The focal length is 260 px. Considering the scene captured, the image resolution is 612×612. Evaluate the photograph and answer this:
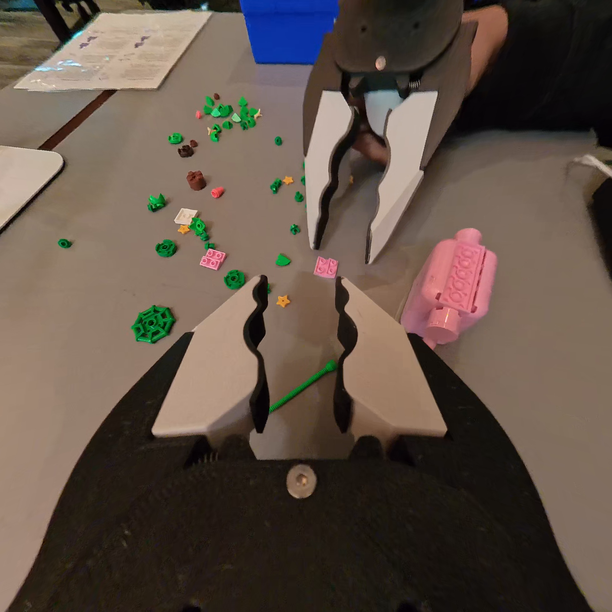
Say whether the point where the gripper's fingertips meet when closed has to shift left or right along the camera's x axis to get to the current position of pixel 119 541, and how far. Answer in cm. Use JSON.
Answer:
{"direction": "left", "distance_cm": 3.1}

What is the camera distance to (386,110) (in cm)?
17.7

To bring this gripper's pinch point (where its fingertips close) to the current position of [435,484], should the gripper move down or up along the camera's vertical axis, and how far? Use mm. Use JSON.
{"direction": "down", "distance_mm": 49}

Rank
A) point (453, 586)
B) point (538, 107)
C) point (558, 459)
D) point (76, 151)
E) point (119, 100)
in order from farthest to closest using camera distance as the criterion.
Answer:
point (119, 100) → point (76, 151) → point (538, 107) → point (558, 459) → point (453, 586)

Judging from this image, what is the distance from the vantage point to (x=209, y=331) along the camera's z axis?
0.310 feet

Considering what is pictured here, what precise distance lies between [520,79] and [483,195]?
0.344ft

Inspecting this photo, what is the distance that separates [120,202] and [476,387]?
1.105ft

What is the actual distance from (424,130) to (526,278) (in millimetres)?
134

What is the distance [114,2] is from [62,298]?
13.420 feet

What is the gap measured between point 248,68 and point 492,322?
455 mm

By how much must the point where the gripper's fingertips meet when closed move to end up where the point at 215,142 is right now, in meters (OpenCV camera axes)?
(-0.102, -0.171, 0.137)

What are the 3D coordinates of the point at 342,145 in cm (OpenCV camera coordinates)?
(2.5, -11.1, 17.8)

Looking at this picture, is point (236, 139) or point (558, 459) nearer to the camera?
point (558, 459)

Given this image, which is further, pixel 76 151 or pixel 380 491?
pixel 76 151

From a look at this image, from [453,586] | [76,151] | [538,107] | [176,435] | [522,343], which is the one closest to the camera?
[453,586]

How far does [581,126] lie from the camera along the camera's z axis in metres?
0.267

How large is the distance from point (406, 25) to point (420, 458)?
0.210m

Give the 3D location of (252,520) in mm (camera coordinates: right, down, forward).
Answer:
(-9, 37, 45)

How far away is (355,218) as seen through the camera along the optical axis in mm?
228

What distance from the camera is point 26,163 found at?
28.0 cm

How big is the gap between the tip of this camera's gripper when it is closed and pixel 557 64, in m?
0.293

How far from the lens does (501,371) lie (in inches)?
6.43

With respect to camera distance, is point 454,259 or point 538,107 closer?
point 454,259

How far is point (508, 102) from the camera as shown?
0.802ft

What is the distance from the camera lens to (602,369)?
16.1cm

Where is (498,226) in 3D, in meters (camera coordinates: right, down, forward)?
(0.164, -0.068, 0.218)

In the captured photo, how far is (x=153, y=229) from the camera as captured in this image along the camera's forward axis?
0.232 meters
